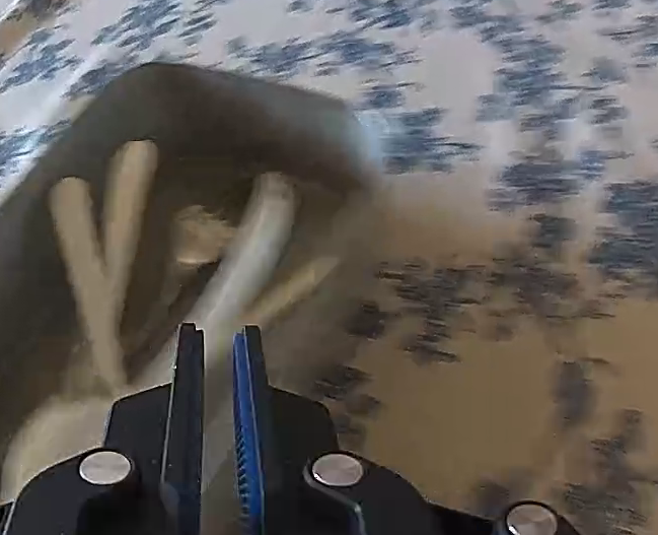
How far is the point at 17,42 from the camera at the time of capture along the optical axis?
36.4cm

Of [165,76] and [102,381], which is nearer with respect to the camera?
[102,381]

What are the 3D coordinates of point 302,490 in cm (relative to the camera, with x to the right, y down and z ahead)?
(-0.3, 3.1, 8.3)

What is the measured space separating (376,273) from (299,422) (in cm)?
14.8

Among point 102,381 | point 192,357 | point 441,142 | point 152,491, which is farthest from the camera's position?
point 441,142

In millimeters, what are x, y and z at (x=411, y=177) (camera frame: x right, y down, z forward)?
(36, -38, 270)

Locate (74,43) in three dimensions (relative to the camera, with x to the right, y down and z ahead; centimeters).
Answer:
(-15.9, -14.1, 35.3)

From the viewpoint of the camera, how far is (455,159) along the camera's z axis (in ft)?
0.895

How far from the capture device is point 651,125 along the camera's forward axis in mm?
274

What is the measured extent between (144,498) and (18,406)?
0.552 feet

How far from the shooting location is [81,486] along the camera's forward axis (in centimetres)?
7.6

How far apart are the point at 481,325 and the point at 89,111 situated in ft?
0.573

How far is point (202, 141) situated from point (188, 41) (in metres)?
0.108

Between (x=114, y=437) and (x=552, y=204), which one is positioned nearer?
(x=114, y=437)

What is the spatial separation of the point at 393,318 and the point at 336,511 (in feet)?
0.513

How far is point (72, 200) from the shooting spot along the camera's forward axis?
0.224 meters

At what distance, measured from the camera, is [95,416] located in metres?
0.200

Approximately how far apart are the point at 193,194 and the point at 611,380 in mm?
189

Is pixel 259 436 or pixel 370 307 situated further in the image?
pixel 370 307

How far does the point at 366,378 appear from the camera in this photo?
8.73 inches

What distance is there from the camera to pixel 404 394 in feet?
0.713

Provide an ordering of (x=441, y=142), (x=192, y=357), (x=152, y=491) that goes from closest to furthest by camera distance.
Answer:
(x=152, y=491) < (x=192, y=357) < (x=441, y=142)

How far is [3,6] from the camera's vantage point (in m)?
0.398
